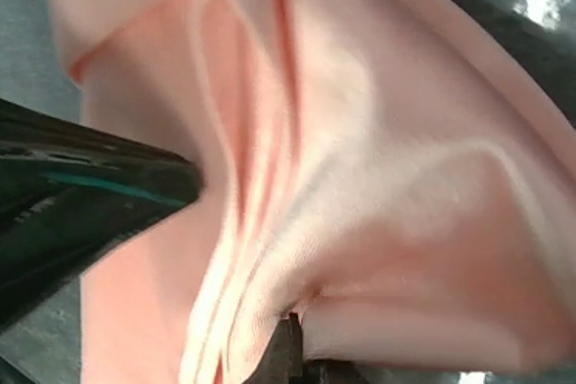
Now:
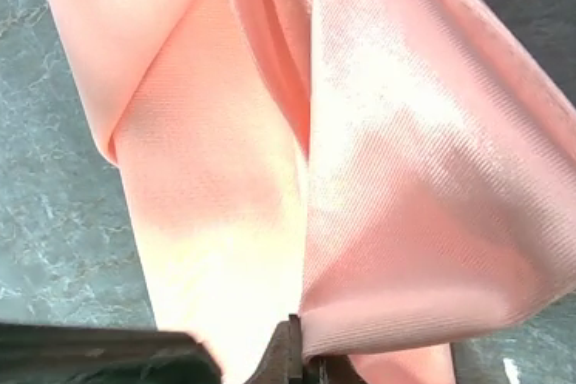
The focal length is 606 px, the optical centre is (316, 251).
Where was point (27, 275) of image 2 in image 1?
hidden
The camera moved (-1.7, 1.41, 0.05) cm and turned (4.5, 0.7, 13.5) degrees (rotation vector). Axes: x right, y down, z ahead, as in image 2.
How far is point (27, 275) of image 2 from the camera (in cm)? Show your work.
Same point in image 1: hidden, so can't triangulate
Depth ≈ 28.1 cm
